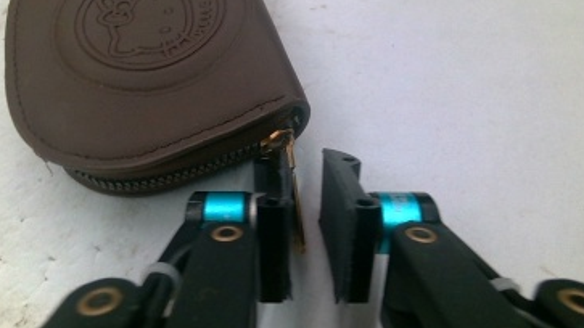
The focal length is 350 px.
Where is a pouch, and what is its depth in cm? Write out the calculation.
Location: (153, 87)
Opposite edges: (7, 89), (301, 89)
Size in pixels = 301 - 7 = 294 px
True size ≈ 8.8 cm
Distance = focal length · true size / size in pixels = 350 · 8.8 / 294 = 10.5 cm
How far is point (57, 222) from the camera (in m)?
0.112
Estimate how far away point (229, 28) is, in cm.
11.1
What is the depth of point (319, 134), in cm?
12.4
